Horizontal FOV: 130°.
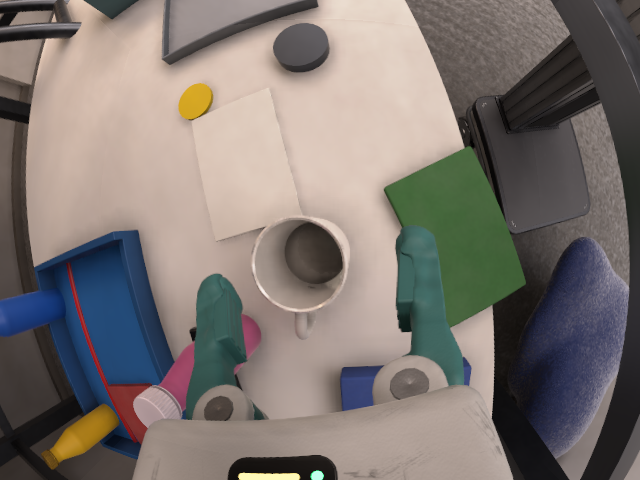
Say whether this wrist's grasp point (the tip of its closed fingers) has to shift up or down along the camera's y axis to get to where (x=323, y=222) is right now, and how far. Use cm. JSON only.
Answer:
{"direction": "up", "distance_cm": 2.7}

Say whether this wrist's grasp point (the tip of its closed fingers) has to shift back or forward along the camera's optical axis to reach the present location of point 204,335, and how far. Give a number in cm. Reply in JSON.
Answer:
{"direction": "back", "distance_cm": 3.0}

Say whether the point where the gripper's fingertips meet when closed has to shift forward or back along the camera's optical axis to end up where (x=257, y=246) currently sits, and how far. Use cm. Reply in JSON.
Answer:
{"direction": "forward", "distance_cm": 9.9}

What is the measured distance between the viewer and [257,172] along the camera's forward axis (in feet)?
0.995

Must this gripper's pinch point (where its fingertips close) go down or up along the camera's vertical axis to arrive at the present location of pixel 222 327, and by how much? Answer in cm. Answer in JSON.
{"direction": "down", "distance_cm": 1.8}

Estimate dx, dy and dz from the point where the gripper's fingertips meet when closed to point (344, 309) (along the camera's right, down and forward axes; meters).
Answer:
(0.030, 0.063, 0.182)

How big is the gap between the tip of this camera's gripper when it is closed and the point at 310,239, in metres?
0.176

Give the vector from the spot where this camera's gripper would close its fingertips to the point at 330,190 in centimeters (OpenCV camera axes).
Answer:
(1.4, -6.6, 17.4)

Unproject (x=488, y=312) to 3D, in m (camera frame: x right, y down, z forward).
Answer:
(0.195, 0.084, 0.279)

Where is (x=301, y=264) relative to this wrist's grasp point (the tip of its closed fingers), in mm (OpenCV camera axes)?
(-17, 13, 179)

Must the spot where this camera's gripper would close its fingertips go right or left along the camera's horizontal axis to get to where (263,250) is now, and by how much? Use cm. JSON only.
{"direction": "left", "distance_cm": 4.6}

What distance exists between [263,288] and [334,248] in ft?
0.322

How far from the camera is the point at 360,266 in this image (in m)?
0.298

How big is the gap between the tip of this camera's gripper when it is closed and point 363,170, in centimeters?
19.5

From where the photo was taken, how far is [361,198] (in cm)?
29.2

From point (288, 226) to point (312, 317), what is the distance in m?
0.094

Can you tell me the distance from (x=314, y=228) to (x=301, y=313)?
0.099 meters

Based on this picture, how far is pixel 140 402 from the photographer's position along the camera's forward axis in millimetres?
147

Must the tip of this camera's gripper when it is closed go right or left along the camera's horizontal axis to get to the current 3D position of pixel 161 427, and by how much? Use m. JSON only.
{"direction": "left", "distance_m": 0.032}

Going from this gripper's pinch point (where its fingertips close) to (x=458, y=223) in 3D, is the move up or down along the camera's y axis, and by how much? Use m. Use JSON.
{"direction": "up", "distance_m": 0.030}
